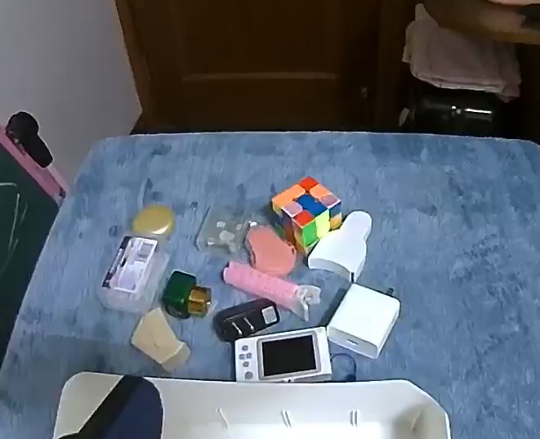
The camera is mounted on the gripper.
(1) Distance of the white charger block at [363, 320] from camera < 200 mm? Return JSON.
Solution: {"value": false}
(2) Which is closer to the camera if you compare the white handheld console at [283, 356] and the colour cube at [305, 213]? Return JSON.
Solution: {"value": "white handheld console"}
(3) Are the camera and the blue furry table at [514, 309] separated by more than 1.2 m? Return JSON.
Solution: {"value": false}
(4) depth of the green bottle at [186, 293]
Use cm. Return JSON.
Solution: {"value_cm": 49.9}
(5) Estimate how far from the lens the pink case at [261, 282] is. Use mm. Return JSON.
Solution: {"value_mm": 512}
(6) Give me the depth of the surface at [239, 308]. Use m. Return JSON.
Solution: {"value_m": 0.489}
